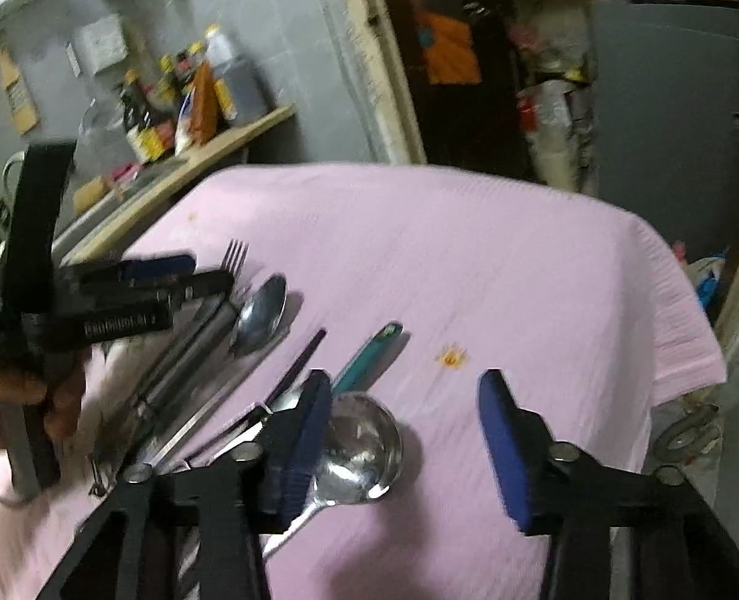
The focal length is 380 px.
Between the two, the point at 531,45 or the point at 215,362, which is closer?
the point at 215,362

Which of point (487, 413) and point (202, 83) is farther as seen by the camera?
point (202, 83)

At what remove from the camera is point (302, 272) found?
24.1 cm

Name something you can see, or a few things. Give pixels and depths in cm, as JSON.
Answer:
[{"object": "fork", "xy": [234, 254], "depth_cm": 28.0}, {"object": "round ladle", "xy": [359, 453], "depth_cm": 12.3}]

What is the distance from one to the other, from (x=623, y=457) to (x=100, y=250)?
0.667 m

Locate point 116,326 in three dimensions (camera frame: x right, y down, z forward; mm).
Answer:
(-115, 13, 144)

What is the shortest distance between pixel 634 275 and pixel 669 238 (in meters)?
0.902

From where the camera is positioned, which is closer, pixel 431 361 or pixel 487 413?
pixel 487 413

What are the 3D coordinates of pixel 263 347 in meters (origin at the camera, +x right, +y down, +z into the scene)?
(-0.060, 0.027, 0.204)

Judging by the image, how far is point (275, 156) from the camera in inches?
33.89

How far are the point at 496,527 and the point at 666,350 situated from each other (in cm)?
19.6

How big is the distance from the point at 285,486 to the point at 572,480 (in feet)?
0.198

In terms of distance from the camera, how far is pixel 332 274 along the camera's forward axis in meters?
0.231

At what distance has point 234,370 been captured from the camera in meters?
0.199

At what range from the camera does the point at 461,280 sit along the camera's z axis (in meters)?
0.195

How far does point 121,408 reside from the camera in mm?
205

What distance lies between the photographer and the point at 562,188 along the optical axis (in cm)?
135.6

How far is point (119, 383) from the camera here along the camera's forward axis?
223 millimetres
